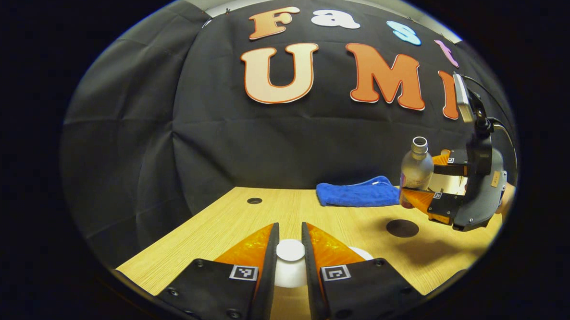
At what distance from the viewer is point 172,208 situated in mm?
524

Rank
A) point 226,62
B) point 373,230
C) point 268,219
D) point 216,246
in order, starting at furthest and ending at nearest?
point 226,62 > point 268,219 > point 373,230 > point 216,246

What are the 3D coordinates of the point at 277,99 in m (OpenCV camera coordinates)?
(-0.029, -0.263, 0.541)

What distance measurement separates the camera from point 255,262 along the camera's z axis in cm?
7.7

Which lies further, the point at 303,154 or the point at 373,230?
the point at 303,154

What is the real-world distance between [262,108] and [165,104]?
0.43m

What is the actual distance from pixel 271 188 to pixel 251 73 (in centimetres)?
56.3

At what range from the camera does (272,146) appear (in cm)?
59.7

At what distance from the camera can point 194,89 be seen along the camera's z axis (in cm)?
51.9

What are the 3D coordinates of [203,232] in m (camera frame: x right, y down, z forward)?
(-0.209, 0.209, 0.312)

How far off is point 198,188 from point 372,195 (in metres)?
0.73

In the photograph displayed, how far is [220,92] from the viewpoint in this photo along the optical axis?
1.767ft

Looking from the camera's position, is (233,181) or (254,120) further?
(233,181)

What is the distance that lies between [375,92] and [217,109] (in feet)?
2.07

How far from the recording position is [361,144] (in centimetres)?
55.1

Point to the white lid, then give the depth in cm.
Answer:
[290, 250], 9.8 cm

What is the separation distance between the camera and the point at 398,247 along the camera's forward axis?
0.21 metres

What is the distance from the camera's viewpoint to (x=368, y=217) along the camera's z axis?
0.37 meters
